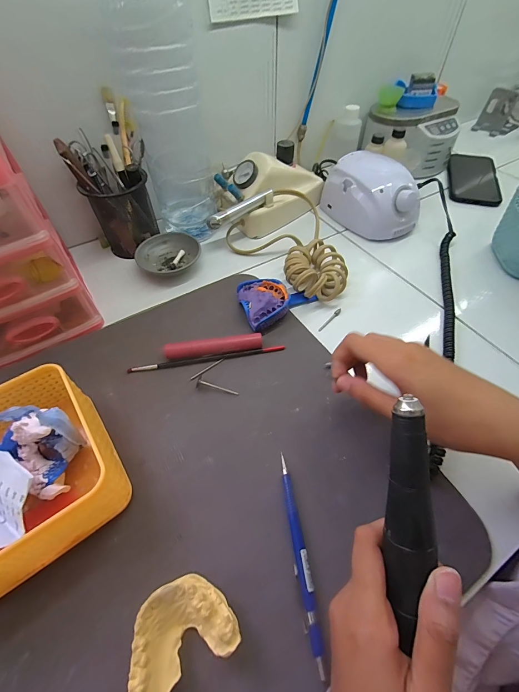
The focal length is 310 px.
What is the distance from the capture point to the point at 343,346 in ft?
0.836

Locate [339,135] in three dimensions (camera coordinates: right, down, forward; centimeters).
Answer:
(14.9, -39.2, 57.6)

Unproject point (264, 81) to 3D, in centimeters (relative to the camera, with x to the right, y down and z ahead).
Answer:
(0.8, -39.6, 46.3)

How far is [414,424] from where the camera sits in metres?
0.165

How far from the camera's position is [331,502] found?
0.253 meters

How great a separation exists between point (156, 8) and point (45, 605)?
510mm

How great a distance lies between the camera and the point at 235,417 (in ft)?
0.996

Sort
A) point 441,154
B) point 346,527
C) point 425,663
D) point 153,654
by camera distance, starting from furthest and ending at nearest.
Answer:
point 441,154 > point 346,527 > point 153,654 > point 425,663

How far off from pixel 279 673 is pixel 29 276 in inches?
14.93

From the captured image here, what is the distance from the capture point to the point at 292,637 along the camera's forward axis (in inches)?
8.07

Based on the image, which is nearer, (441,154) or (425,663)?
(425,663)

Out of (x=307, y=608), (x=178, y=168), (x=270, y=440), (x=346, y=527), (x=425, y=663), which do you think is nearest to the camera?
(x=425, y=663)

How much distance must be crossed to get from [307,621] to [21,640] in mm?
192

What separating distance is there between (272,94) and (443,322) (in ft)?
1.407

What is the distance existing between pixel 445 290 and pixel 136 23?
0.443 metres

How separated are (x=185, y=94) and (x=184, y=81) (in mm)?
11

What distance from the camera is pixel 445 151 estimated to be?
1.837ft

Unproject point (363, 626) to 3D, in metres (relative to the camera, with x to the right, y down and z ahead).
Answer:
(0.054, 0.144, 0.159)

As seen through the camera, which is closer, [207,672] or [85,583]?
[207,672]

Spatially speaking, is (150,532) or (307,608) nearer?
(307,608)

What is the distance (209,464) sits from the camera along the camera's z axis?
0.276 m

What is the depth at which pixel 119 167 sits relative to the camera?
1.288 ft

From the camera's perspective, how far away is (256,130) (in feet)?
1.634
